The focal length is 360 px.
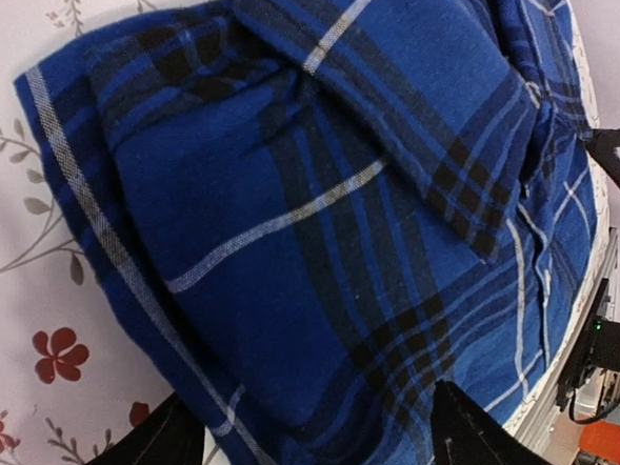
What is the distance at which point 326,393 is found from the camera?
0.282 feet

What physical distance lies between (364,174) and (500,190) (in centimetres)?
4.6

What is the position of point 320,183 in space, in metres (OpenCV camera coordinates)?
(0.002, -0.011, 0.079)

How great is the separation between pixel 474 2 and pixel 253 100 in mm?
108

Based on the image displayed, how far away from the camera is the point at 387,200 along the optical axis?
88mm

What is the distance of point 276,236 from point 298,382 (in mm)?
36

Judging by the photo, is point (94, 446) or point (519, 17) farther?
point (519, 17)

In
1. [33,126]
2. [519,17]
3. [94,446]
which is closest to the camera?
[33,126]

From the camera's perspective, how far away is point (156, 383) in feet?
0.297

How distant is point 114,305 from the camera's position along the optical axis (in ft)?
0.211

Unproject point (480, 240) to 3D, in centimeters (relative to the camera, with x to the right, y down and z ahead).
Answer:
(4.8, 0.3, 9.4)

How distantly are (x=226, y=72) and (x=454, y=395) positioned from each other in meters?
0.094

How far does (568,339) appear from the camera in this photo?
0.308 metres

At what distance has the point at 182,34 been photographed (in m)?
0.062

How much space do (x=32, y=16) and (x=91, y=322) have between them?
8.3 cm

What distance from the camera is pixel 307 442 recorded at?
81mm

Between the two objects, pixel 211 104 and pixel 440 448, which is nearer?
pixel 211 104

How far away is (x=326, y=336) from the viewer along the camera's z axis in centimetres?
8.8

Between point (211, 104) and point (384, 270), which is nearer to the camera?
point (211, 104)

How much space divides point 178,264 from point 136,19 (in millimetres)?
59

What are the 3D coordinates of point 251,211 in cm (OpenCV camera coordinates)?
(-1.2, -0.4, 7.2)

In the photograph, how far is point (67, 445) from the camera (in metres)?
0.075

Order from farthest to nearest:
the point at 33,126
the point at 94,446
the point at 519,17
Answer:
the point at 519,17 → the point at 94,446 → the point at 33,126
